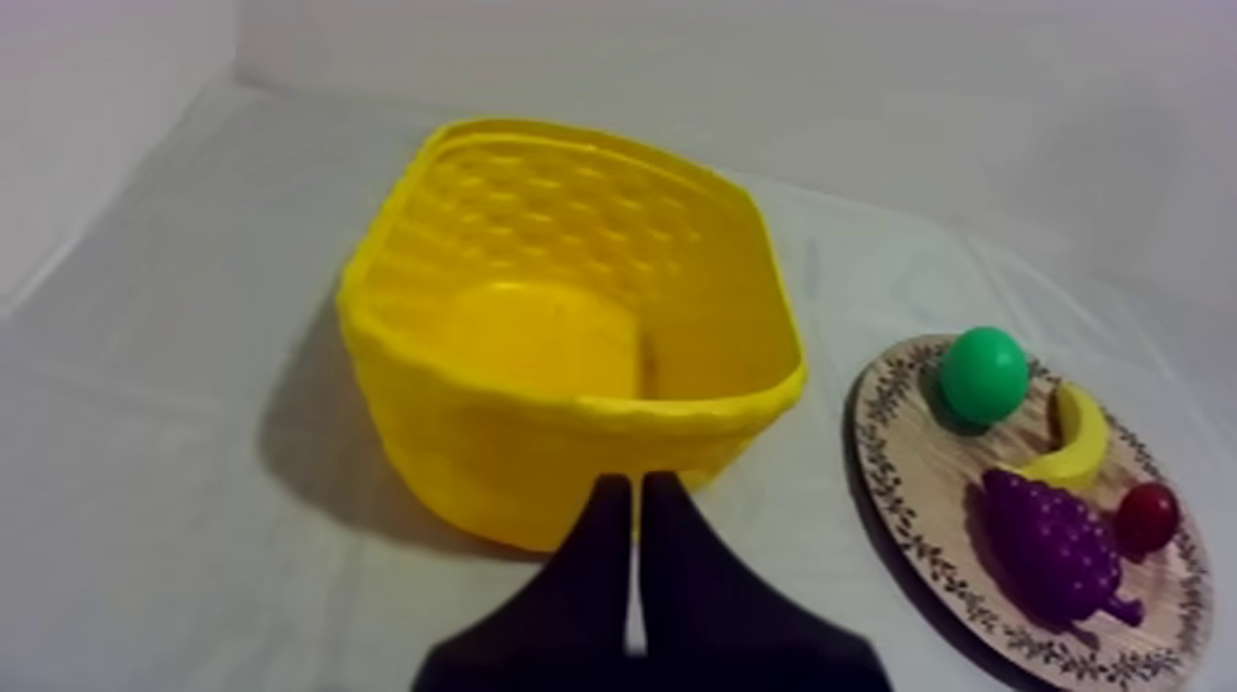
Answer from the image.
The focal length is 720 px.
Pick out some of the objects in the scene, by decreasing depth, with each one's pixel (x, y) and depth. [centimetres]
yellow plastic basket: [532, 311]; 45.7 cm
green ball: [983, 374]; 43.6 cm
round wooden plate: [921, 470]; 41.6 cm
yellow toy banana: [1074, 468]; 40.9 cm
red toy fruit: [1147, 518]; 38.0 cm
purple toy grapes: [1064, 562]; 32.3 cm

